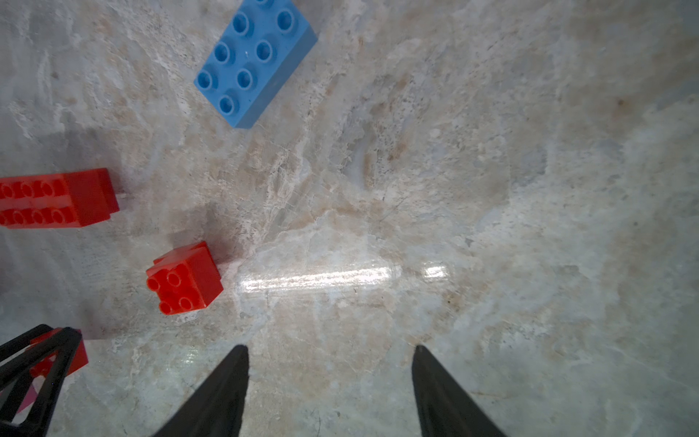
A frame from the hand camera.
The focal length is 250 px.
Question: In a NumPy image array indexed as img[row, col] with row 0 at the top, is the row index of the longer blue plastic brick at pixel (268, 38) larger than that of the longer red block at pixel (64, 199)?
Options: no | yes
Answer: no

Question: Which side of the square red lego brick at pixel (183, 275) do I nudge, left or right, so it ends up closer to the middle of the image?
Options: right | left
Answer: left

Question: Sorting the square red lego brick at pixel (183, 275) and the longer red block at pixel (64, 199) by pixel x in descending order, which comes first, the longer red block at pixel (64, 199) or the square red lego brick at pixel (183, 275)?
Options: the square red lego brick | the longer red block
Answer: the square red lego brick

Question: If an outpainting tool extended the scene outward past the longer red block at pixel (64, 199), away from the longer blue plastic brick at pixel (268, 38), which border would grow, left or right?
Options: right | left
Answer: left

